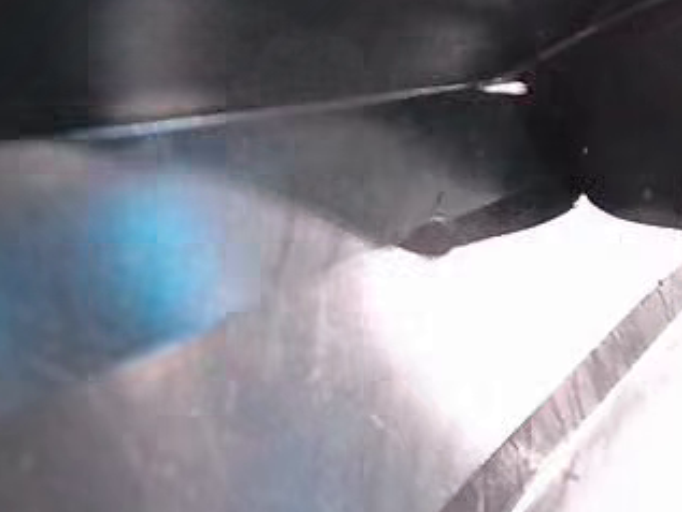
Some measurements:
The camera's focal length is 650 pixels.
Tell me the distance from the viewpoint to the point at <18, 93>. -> 5.3 cm
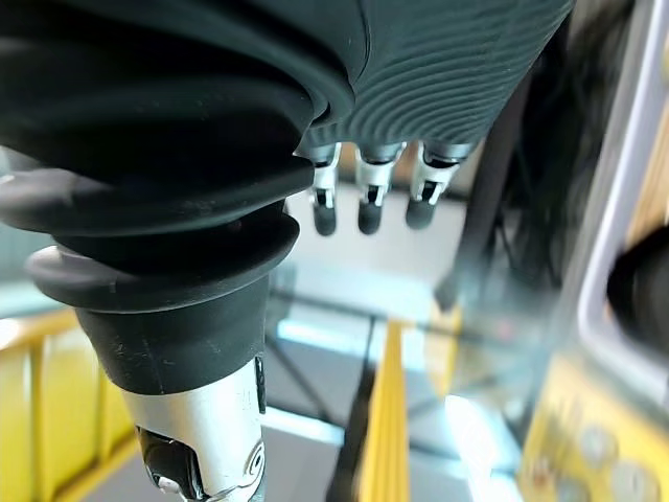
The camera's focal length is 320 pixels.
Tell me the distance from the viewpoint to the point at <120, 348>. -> 6.4 cm
